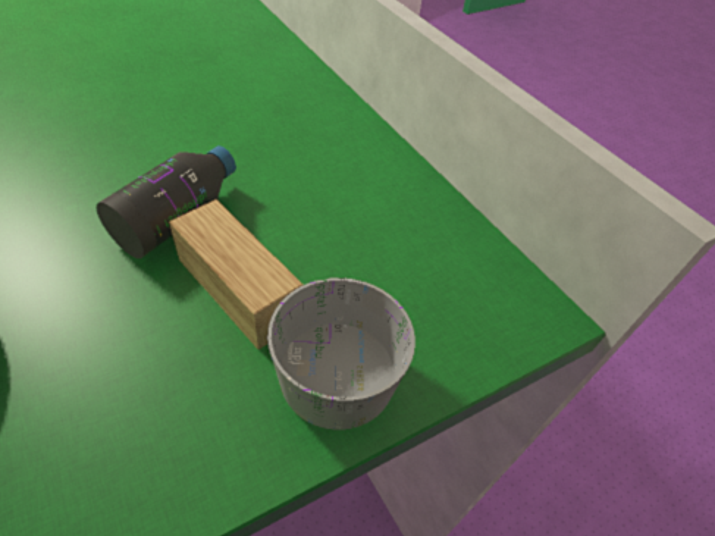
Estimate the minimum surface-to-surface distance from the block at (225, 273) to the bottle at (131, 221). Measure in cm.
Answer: about 1.4 cm
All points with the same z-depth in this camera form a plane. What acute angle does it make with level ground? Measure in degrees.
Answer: about 42°
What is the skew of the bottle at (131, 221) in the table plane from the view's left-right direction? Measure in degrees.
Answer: about 56°
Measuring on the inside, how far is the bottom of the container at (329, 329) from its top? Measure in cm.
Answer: about 5.0 cm
